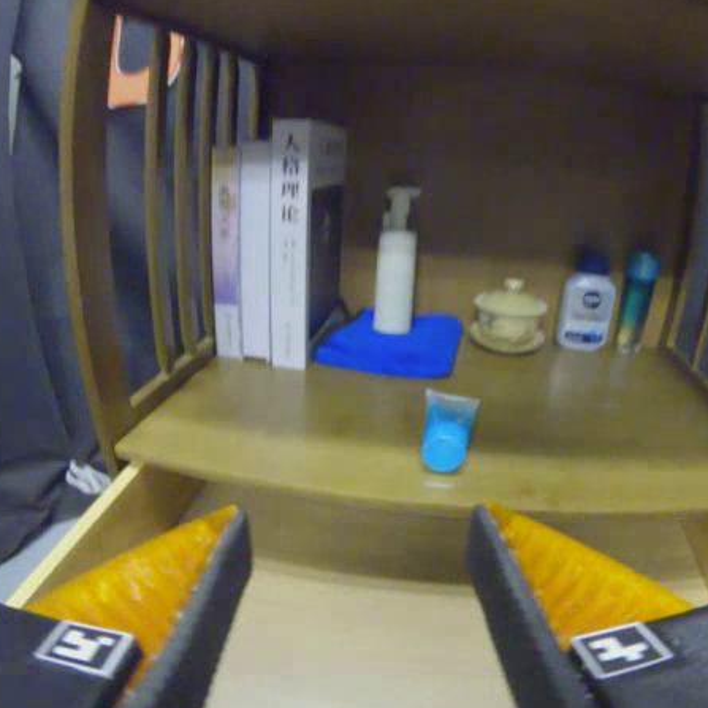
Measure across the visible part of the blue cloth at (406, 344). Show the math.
Real span: about 14.0 cm
Edge pixels: (324, 340), (459, 348)
Apparent span = sqrt((459 - 324)^2 + (348 - 340)^2) = 135 px
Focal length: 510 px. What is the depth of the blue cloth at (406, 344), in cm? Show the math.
Distance from the camera = focal length * real span / apparent span = 510 * 14.0 / 135 = 52.9 cm
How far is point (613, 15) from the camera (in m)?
0.28
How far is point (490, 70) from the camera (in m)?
0.51
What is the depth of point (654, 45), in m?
0.32
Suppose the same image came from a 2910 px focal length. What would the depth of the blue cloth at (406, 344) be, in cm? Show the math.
Distance from the camera = focal length * real span / apparent span = 2910 * 14.0 / 135 = 301.8 cm
